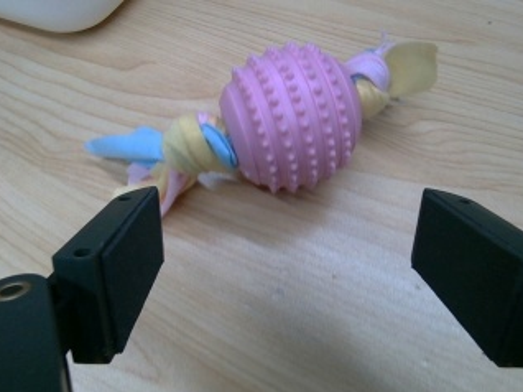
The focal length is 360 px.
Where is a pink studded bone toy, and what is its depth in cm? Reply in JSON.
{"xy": [298, 101], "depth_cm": 11.9}
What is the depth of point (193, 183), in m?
0.166
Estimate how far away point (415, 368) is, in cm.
12.9
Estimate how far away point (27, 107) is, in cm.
19.0
